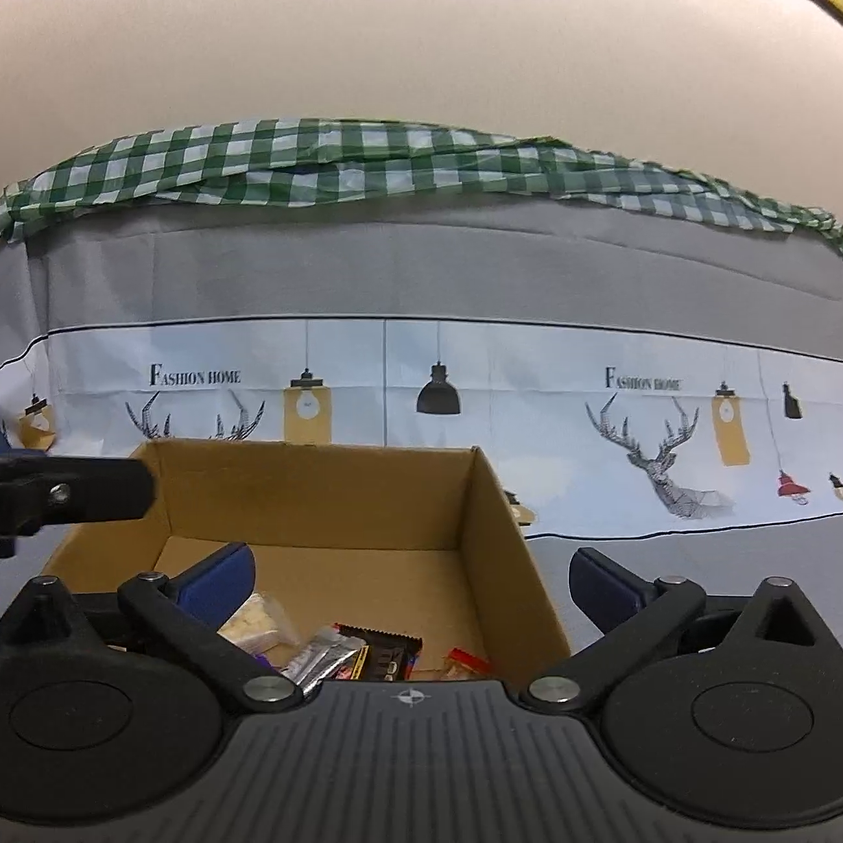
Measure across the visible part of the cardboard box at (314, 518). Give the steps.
Physical size: about 14.8 cm
Edge pixels: (305, 639), (320, 445)
Size in the image = sqrt((320 - 305)^2 + (639 - 445)^2) = 195 px
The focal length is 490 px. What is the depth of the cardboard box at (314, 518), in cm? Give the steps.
Distance from the camera = focal length * physical size / size in the image = 490 * 14.8 / 195 = 37.2 cm
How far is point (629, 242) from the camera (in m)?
0.613
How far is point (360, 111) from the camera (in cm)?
62.7
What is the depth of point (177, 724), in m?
0.046
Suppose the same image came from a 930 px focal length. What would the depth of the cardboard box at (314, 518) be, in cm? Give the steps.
Distance from the camera = focal length * physical size / size in the image = 930 * 14.8 / 195 = 70.6 cm
